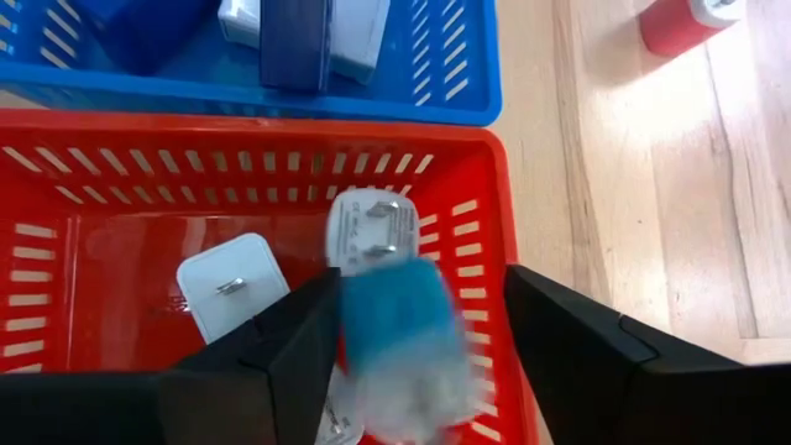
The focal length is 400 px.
The red basket at (x=132, y=189) lies roughly 10.3 centimeters from the fingertips.
